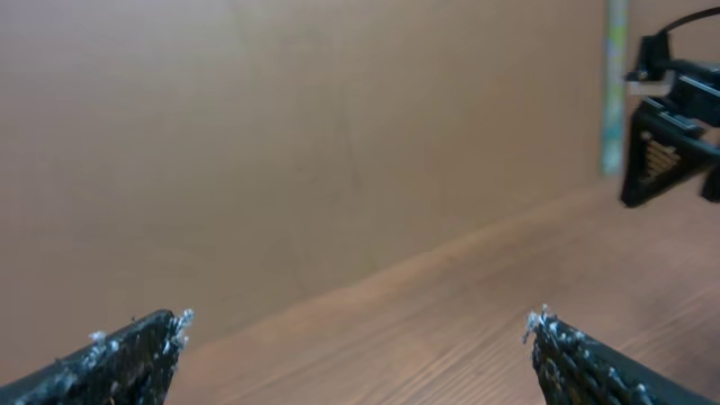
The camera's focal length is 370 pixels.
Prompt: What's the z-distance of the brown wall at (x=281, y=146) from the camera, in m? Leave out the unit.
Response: 0.585

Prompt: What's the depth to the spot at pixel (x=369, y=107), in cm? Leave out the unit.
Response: 63.5

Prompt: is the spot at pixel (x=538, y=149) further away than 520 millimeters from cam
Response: yes

